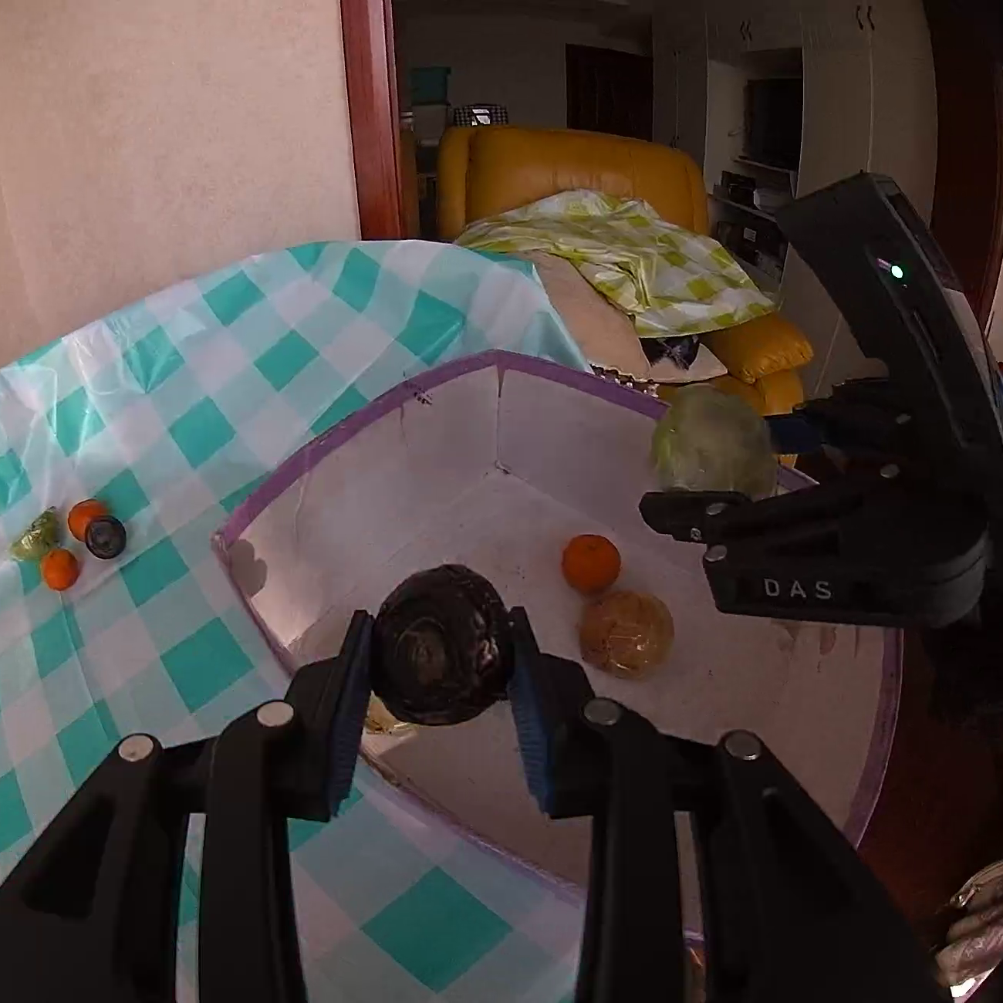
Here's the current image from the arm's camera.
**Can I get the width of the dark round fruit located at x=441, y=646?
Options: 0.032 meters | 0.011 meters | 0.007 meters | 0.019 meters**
0.032 meters

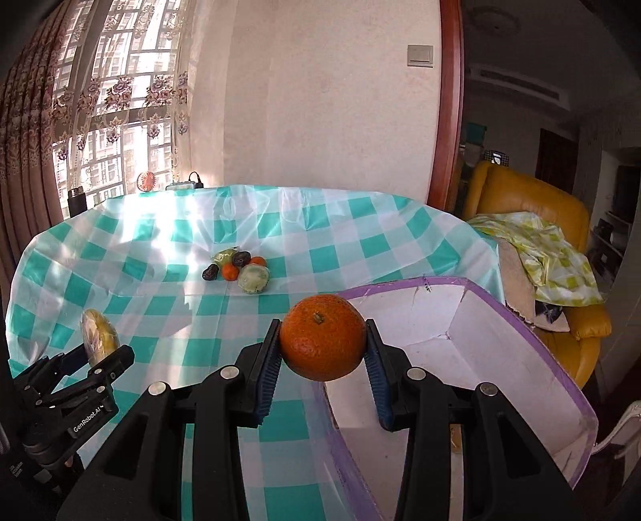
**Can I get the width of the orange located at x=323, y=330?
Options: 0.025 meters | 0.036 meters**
0.036 meters

